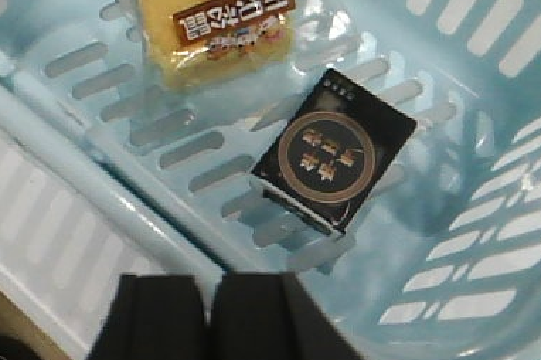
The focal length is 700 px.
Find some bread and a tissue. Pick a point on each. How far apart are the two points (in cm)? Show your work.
Bread: pixel (214, 23), depth ≈ 35.7 cm
Tissue: pixel (334, 149), depth ≈ 35.3 cm
Difference across the image ≈ 8.9 cm
Depth difference = 35.7 − 35.3 = 0.4 cm
Total distance = √(difference across the image² + depth difference²) = √(8.9² + 0.4²) = 8.9 cm
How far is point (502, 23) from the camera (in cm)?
34.5
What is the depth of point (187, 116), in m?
0.392
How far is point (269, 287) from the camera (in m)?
0.108
